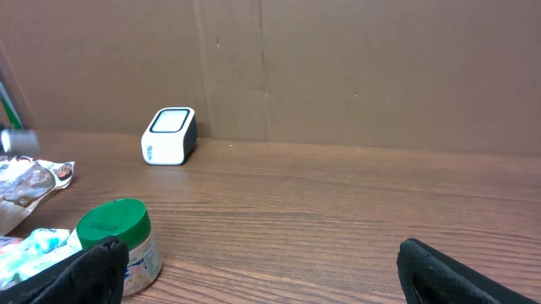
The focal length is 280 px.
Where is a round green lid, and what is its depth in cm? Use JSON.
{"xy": [119, 219], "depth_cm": 27.7}
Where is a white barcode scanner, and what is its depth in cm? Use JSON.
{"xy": [170, 136], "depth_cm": 54.6}
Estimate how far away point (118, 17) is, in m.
0.629
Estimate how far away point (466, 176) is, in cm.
46.8
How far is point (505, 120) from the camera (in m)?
0.507
